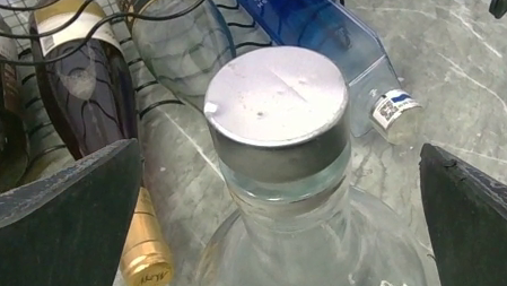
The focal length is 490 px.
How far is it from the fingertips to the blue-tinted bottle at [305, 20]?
268 millimeters
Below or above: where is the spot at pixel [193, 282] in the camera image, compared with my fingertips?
below
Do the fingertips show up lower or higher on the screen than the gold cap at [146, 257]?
higher
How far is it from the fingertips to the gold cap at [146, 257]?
169 millimeters
